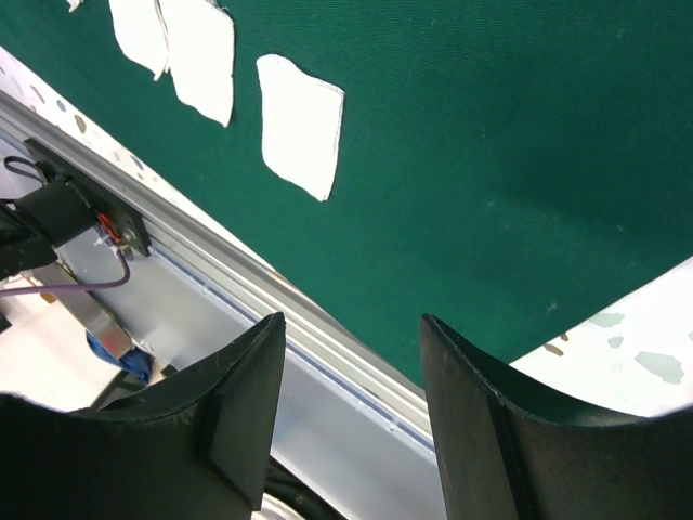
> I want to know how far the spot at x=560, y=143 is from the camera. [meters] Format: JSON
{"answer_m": 0.146}
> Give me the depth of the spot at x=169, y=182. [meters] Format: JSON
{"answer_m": 0.349}
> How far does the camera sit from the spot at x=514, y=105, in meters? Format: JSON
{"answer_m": 0.147}
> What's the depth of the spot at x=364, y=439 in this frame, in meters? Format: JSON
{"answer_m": 0.456}
